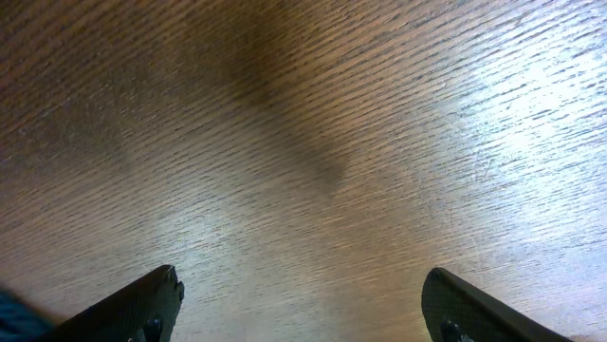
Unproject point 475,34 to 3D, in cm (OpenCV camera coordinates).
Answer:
(5.2, -4.0, 9.0)

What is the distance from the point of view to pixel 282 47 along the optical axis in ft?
0.312

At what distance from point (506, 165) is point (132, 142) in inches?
5.62

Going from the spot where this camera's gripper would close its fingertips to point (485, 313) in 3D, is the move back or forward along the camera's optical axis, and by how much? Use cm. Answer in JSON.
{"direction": "back", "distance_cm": 3.0}

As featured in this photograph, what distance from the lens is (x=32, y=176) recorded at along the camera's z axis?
12.9 cm

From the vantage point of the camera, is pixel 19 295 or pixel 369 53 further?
pixel 19 295

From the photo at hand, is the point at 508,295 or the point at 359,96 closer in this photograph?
the point at 359,96

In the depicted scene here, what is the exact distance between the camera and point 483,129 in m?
0.108

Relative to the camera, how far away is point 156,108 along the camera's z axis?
0.109 meters

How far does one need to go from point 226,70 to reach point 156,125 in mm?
35

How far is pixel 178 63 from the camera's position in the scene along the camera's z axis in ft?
0.325

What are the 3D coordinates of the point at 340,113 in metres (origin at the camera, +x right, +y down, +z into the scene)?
(0.014, -0.019, 0.106)

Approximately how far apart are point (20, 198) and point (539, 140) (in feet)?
0.701

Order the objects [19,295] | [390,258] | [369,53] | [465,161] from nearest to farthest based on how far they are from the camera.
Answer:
1. [369,53]
2. [465,161]
3. [390,258]
4. [19,295]

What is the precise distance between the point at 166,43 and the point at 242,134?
0.038 metres

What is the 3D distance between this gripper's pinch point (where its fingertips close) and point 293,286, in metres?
0.074

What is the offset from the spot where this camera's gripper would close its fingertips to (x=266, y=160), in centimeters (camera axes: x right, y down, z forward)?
(-1.3, -3.9, 2.4)

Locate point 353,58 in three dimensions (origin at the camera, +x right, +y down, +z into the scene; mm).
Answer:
(16, -35, 96)

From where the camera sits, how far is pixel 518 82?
0.098 m

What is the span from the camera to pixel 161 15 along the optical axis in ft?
0.299

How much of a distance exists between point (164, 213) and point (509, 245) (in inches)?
6.20

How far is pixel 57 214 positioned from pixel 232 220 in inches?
3.25

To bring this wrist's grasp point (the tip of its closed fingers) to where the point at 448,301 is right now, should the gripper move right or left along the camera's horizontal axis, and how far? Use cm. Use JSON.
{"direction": "right", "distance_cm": 3.9}

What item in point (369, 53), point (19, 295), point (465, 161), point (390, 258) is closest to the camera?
point (369, 53)

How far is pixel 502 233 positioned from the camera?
0.443 feet

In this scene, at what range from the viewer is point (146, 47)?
97mm

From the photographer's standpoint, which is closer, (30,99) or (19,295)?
(30,99)
